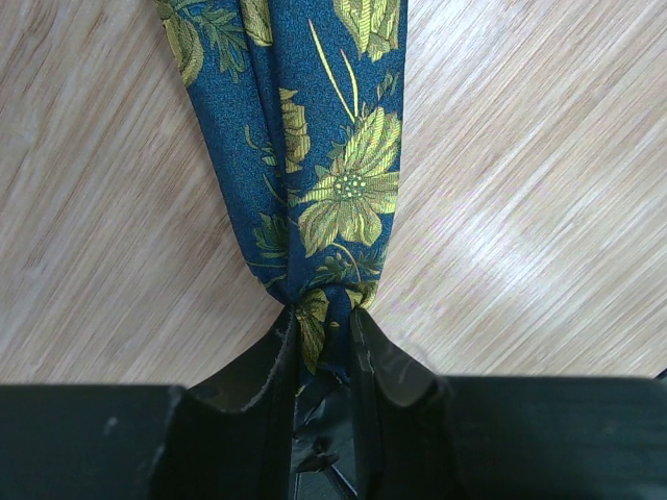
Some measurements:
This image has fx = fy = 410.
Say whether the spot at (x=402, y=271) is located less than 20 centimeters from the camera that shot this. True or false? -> true
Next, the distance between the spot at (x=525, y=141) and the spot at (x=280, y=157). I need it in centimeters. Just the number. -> 8.9
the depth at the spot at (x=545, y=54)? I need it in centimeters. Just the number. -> 12.8
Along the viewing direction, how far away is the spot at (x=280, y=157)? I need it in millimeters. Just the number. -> 111
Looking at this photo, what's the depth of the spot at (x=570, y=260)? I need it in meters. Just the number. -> 0.183
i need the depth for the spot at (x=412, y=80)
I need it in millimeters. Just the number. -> 121
